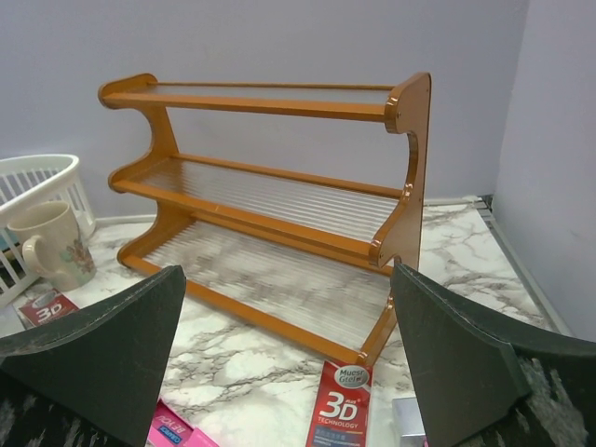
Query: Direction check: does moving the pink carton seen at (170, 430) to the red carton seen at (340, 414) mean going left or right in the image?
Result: Right
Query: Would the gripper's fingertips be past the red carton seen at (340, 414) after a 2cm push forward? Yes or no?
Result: Yes
